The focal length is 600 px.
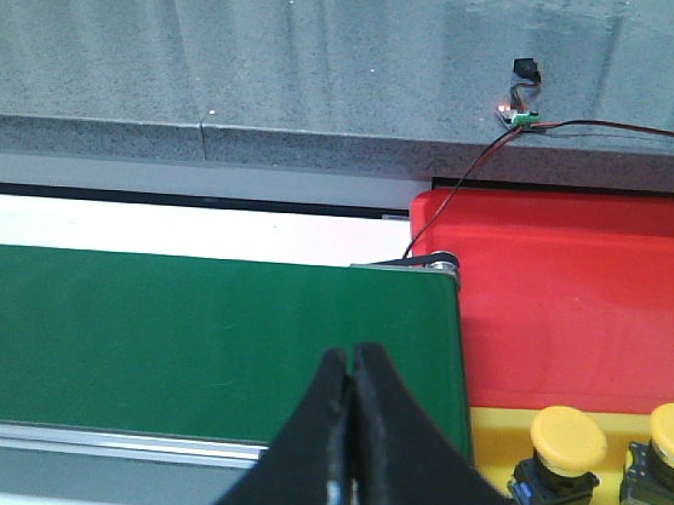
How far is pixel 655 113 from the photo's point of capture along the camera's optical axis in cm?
58.7

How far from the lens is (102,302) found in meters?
0.401

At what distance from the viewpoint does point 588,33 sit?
787mm

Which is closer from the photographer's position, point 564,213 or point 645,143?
point 645,143

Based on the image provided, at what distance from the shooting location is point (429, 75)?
0.657 metres

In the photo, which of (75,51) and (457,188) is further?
(75,51)

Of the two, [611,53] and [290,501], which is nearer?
[290,501]

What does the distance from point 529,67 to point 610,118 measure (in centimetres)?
11.5

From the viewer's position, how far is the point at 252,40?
0.738 metres

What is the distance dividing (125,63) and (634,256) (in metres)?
0.565

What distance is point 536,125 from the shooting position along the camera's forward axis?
1.789 ft

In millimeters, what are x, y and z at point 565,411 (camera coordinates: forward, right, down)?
(327, 124, 86)

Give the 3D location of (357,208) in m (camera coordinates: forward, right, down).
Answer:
(0.608, 0.020, -0.045)

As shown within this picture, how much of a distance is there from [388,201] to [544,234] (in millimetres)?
154

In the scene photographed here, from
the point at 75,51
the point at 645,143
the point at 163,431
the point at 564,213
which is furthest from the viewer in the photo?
the point at 75,51

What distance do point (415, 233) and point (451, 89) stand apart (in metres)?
0.190

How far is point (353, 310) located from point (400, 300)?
0.033 metres

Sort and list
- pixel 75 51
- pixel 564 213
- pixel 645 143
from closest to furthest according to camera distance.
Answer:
pixel 645 143 → pixel 564 213 → pixel 75 51

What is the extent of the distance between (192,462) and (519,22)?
0.735m

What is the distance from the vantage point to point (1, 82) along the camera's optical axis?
0.617 metres

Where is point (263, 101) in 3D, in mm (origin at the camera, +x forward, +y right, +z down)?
(594, -73, -152)

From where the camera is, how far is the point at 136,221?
1.955 feet

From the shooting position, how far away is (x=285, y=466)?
2.98 inches
